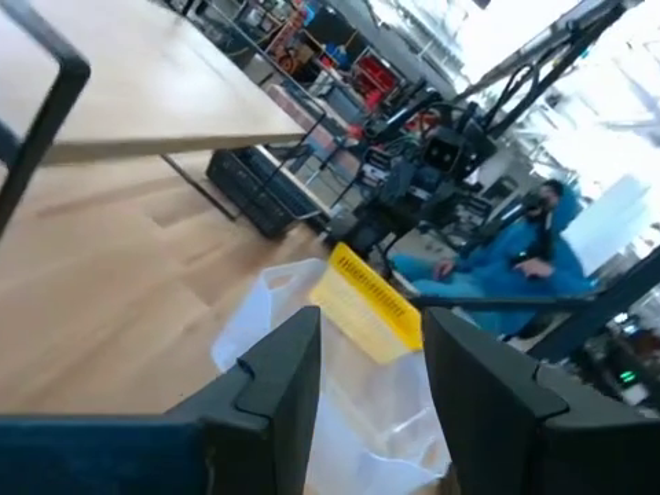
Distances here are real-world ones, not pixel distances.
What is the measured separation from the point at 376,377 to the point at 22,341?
1.211 feet

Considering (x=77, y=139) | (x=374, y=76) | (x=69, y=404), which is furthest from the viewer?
(x=374, y=76)

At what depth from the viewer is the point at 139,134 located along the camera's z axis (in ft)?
0.696

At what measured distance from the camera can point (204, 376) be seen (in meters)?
0.339

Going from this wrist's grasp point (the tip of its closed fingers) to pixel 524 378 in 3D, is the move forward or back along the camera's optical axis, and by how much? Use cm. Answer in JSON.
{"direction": "back", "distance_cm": 4.1}

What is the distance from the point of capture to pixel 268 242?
0.606 meters

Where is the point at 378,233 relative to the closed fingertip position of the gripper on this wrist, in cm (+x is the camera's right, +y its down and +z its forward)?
(7.1, -4.5, 65.4)

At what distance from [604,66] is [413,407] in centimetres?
350.4

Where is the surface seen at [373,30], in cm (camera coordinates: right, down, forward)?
(32.2, -160.8, 330.1)

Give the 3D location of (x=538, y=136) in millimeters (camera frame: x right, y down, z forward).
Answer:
(1712, -910, 3614)

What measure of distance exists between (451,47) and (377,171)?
3133 millimetres

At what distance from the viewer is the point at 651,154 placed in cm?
317.1

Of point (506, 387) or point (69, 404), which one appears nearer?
point (506, 387)

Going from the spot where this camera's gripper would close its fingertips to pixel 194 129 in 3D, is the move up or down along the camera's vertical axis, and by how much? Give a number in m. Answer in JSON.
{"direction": "up", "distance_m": 0.091}

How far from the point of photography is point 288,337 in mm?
85

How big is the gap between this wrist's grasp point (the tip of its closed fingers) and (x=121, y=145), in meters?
0.152

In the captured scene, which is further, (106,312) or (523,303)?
(523,303)

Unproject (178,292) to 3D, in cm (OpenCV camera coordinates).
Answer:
(-13.3, 3.9, 39.3)

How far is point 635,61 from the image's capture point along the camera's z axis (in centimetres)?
289.8

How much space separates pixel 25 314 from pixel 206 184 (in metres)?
0.346

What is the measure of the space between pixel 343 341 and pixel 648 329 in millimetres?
3235

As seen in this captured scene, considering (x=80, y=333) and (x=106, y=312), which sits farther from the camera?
(x=106, y=312)

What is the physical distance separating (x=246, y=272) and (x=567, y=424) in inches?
18.23

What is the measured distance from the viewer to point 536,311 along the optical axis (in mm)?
754

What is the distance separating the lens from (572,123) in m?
3.497

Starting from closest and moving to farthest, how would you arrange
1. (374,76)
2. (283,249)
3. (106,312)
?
(106,312), (283,249), (374,76)

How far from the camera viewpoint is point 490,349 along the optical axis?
7.9cm
